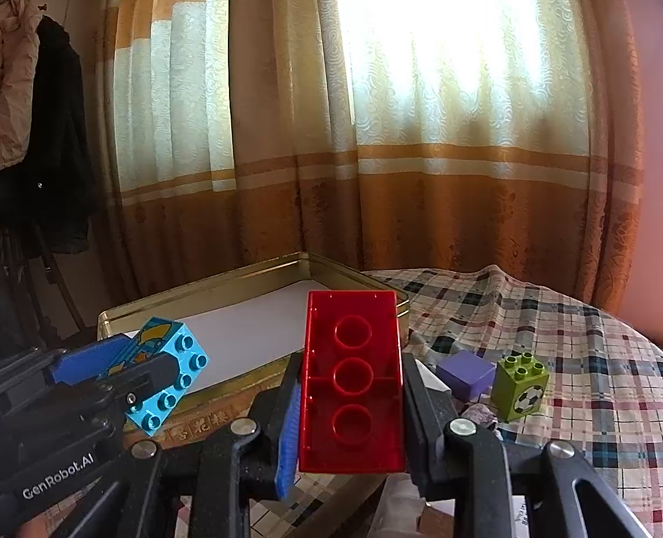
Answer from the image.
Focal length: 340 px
1. Give the depth of the surface at x=309, y=231 relative to the camera. I need it in millimetres.
875 mm
2. Give the depth of the surface at x=632, y=316 relative to the camera. I need it in millimetres.
590 mm
3. Give the depth of the surface at x=462, y=206 relative to the camera. I need it in millimetres.
667 mm
4. Give the depth of the surface at x=121, y=177 relative to the camera. I need it in millimetres.
1233 mm
5. Give the depth of the surface at x=404, y=297 relative to the camera. I need it in millimetres.
323 mm
6. Give the depth of the surface at x=371, y=296 relative to the camera. I need it in millimetres.
117 mm
7. Report the depth value at the surface at x=103, y=277. I need it in millimetres.
1583 mm
